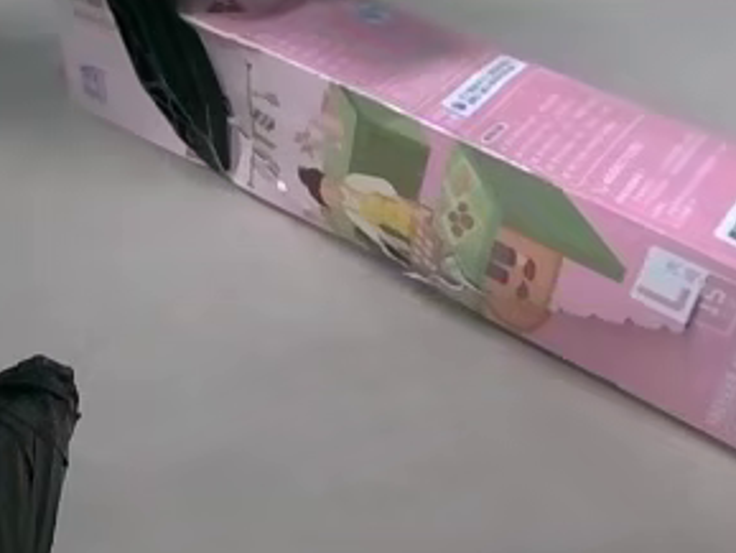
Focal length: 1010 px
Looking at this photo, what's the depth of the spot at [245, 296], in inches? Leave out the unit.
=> 12.0
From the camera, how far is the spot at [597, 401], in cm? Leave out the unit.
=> 28.2
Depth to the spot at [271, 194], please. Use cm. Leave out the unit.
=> 32.3
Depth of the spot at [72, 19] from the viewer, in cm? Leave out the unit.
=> 33.5
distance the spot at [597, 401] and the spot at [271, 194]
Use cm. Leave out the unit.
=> 12.0
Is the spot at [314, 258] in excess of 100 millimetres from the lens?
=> yes
